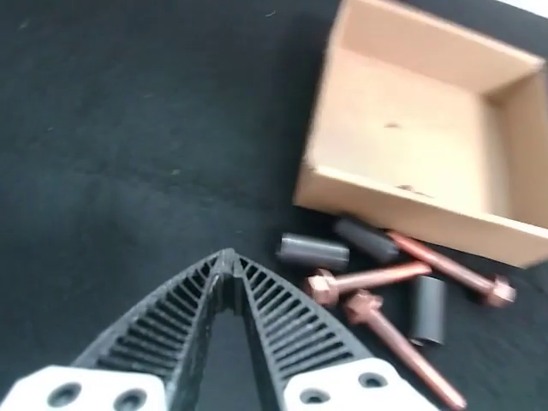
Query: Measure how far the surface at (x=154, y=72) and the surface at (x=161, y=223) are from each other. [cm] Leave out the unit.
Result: 13.2
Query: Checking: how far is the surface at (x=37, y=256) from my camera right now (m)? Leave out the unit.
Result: 0.219
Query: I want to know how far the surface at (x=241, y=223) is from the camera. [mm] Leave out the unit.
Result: 248
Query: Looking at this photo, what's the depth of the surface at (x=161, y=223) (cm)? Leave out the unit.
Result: 24.0
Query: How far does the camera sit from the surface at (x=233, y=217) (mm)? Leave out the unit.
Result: 250
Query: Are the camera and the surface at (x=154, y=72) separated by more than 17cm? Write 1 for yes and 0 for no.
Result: 1
